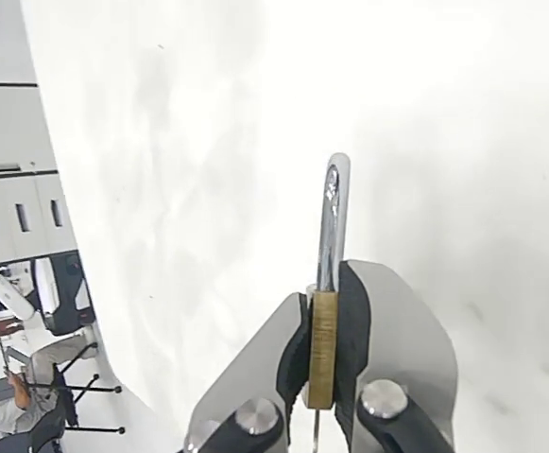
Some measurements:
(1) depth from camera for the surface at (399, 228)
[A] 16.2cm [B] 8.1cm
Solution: A
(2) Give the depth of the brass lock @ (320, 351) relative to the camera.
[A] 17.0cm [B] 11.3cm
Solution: B
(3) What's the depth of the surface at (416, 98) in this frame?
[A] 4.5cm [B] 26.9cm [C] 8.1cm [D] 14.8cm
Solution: D
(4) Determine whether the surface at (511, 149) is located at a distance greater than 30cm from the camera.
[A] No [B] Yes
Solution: A
